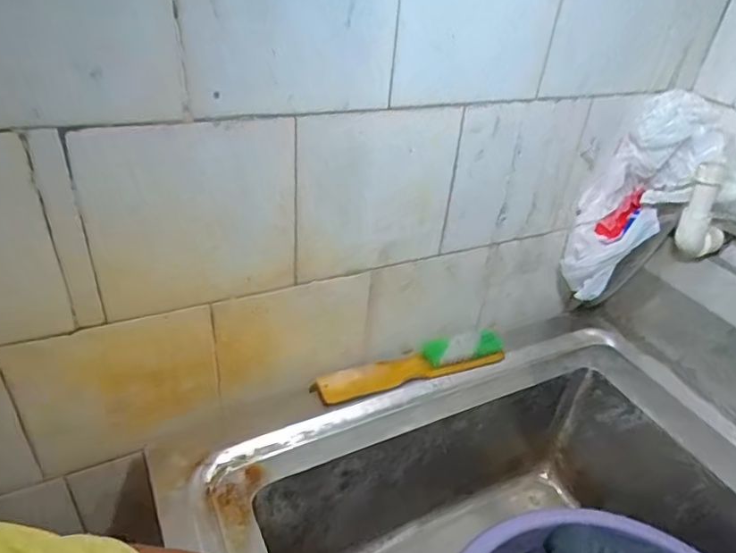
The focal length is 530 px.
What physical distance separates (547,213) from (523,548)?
0.342m

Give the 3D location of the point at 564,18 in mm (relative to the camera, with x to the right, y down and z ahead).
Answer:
(168, -220, 448)

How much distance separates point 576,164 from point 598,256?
10.2 cm

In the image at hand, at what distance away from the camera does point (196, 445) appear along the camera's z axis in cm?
50.7

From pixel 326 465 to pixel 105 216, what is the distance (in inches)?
11.05

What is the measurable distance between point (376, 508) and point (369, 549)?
0.201 ft

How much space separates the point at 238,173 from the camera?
408 millimetres

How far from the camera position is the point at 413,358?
22.03 inches

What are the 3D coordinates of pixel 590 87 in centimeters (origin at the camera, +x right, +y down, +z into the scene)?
(21.9, -18.6, 51.3)

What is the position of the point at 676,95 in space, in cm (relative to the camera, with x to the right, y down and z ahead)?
(29.7, -17.4, 50.1)

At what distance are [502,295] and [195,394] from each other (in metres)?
0.351

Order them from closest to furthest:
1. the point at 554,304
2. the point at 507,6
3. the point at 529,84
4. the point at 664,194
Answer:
the point at 507,6, the point at 529,84, the point at 664,194, the point at 554,304

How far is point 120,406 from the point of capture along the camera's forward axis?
0.464 m

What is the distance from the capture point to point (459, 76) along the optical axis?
430 mm

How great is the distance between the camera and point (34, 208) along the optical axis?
0.361 metres

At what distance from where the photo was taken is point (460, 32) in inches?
16.25

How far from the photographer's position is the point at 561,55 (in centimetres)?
47.3

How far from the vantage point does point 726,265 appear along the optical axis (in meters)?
0.561

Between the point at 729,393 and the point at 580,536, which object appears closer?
the point at 580,536

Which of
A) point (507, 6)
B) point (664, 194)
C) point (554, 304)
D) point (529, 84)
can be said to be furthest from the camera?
point (554, 304)

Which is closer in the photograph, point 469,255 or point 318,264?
point 318,264

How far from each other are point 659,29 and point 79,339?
0.589 meters

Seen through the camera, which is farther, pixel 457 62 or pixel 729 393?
pixel 729 393
